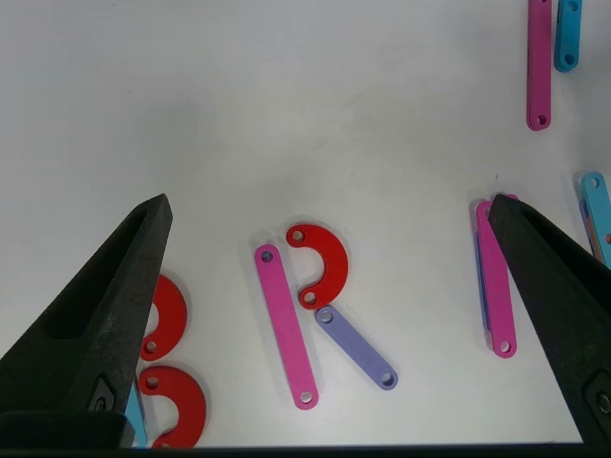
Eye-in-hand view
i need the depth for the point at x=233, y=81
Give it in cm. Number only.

34.0

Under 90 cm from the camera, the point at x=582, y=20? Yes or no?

Yes

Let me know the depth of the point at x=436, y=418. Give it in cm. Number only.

33.9

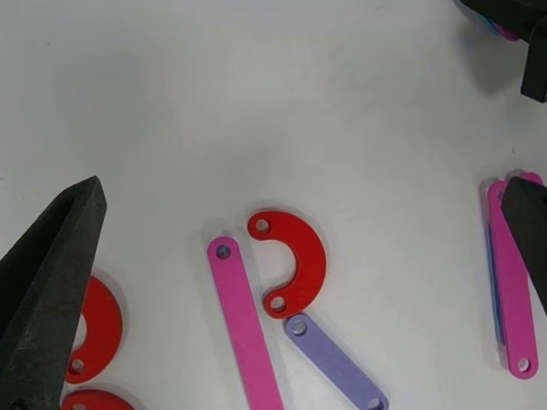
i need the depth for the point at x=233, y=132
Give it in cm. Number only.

33.5

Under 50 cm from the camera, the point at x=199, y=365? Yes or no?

Yes

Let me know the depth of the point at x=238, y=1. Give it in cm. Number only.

34.4

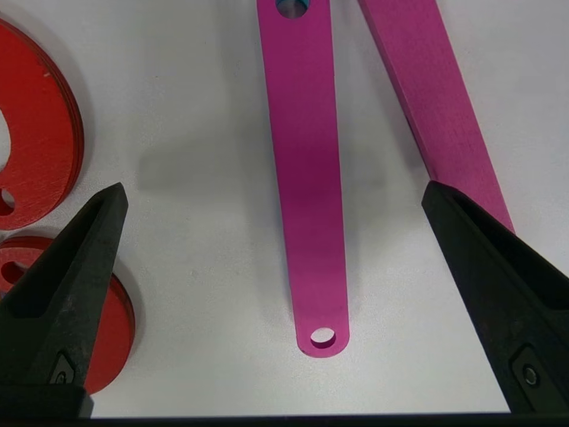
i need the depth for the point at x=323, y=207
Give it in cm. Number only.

12.8

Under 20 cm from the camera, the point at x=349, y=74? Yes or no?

Yes

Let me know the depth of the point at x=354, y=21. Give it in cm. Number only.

11.9

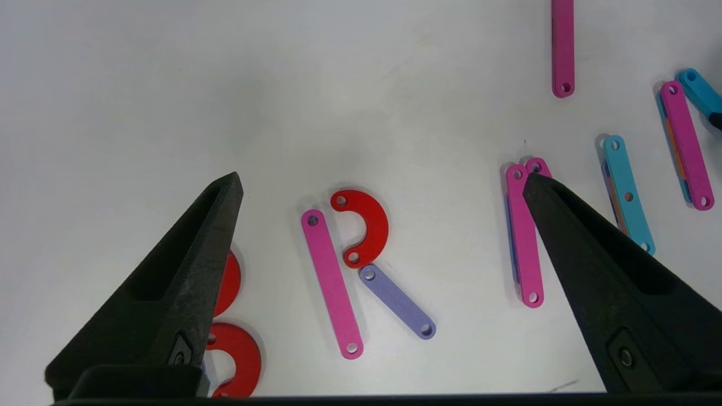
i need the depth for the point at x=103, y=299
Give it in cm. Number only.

30.0

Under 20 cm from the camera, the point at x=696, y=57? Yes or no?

No

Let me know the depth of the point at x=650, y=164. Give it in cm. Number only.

35.4

